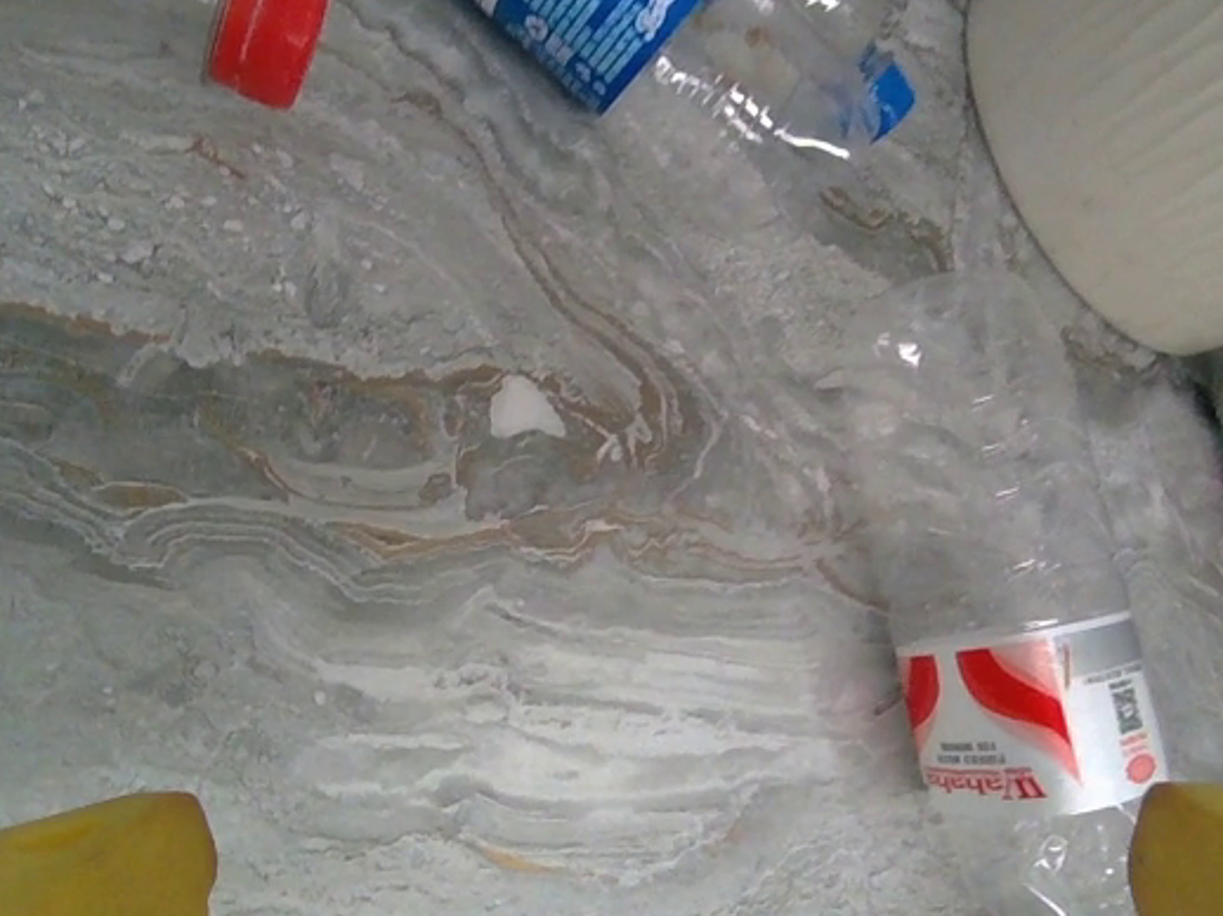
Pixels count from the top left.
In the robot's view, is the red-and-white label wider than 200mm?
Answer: no
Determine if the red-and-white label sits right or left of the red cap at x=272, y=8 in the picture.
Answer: right
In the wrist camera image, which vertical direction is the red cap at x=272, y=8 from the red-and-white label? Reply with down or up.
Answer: up
